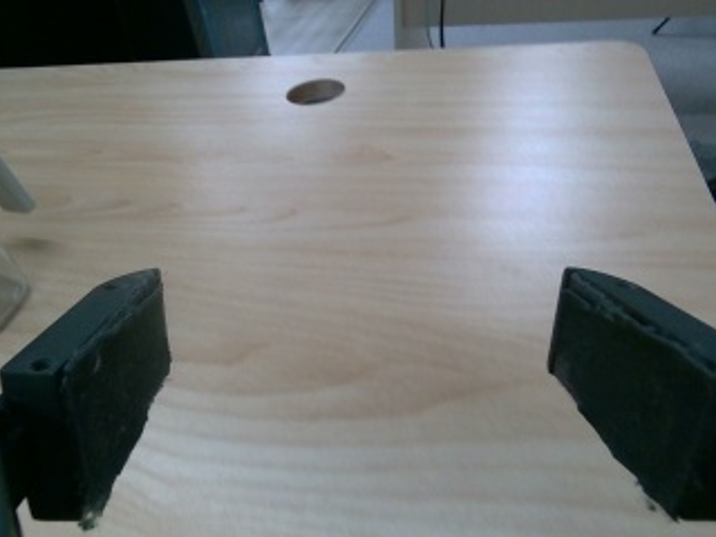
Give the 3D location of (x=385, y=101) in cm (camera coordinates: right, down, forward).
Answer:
(2.1, -12.8, 37.6)

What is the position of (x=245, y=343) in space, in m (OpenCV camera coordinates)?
(-0.051, 0.034, 0.216)

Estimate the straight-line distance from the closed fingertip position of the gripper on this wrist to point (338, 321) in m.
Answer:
0.110

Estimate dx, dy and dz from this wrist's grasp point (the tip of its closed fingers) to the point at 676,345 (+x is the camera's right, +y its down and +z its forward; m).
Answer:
(0.044, 0.004, -0.043)

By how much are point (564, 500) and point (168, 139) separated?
0.348m

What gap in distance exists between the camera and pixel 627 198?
0.265 m

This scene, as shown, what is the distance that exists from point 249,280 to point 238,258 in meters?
0.020

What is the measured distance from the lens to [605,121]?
12.73 inches

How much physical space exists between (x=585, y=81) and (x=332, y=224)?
0.232 m

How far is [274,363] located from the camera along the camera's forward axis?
20.6 centimetres

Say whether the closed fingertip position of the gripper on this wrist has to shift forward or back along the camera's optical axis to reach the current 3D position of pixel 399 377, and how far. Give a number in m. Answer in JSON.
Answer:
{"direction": "forward", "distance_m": 0.084}

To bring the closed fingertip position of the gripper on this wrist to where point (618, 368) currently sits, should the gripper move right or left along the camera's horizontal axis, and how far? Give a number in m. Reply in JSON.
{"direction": "right", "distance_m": 0.041}

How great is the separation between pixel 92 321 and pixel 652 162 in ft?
1.000

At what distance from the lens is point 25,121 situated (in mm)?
432

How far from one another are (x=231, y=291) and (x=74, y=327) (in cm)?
17.2

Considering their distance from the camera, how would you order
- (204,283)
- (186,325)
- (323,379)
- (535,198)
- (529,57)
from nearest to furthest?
(323,379)
(186,325)
(204,283)
(535,198)
(529,57)

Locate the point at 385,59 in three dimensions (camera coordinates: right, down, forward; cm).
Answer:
(2.4, -18.7, 43.8)

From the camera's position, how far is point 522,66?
15.68 inches

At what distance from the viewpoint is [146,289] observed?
0.279 feet

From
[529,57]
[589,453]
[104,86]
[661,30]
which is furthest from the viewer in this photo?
[661,30]

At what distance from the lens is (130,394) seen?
0.078 metres

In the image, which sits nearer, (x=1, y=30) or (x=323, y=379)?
(x=323, y=379)

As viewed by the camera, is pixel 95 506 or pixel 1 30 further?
pixel 1 30

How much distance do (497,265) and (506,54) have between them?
0.849 ft

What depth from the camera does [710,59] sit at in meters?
1.864

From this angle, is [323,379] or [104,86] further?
[104,86]

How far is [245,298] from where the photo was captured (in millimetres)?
236
